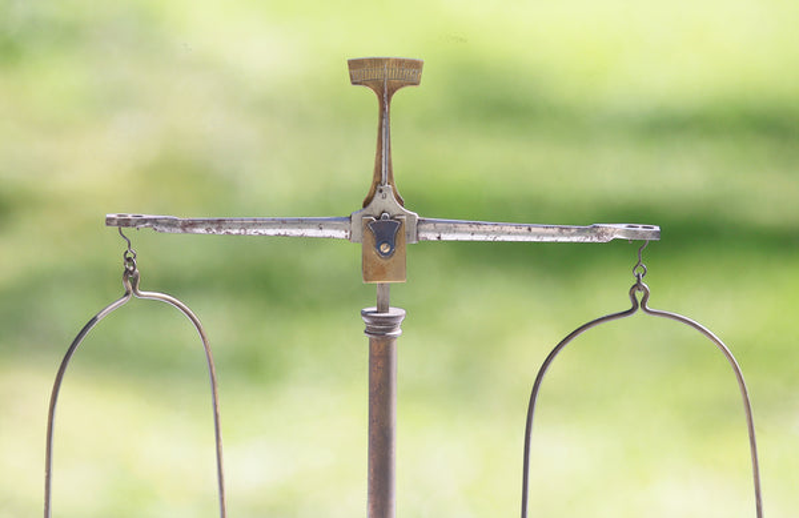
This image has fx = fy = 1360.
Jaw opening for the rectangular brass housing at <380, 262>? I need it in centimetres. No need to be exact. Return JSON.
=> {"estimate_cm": 2}
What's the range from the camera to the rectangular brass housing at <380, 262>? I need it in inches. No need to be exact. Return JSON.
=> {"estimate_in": 23}
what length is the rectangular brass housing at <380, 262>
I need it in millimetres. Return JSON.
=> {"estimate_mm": 28}
